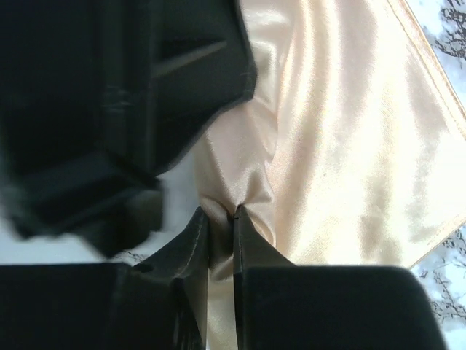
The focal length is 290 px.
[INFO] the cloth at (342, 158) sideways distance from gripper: 0.066m right.
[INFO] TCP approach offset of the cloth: 0.027m.
